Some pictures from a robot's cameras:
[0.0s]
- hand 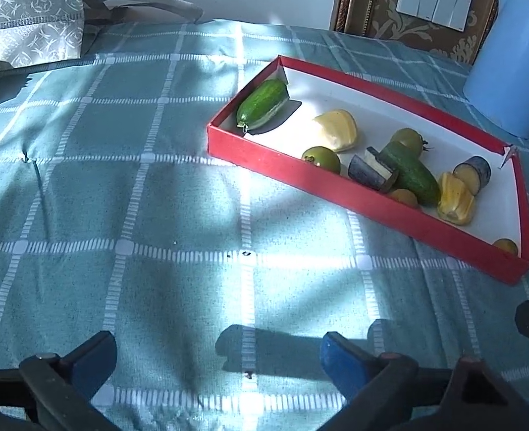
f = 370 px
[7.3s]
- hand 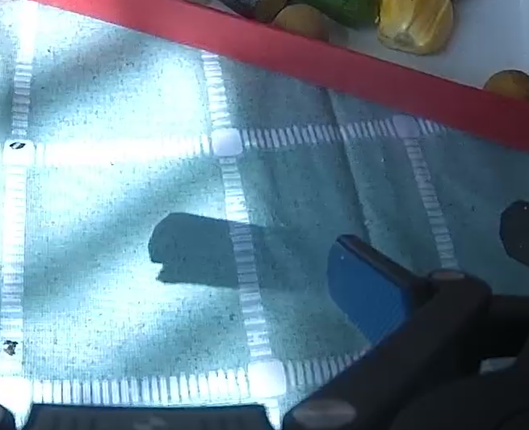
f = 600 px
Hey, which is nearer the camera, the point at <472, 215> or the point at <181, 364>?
The point at <181, 364>, it seems.
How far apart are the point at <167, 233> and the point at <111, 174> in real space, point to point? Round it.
It's about 4 centimetres.
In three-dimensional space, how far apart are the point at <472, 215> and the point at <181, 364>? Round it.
approx 14 centimetres
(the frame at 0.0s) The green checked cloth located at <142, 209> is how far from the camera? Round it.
That's 28 centimetres.
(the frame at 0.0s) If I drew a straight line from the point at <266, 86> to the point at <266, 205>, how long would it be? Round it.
The distance is about 14 centimetres.
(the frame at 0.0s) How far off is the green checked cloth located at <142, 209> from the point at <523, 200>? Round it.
About 37 centimetres, straight-line.
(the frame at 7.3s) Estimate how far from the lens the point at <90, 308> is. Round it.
Close to 22 centimetres.
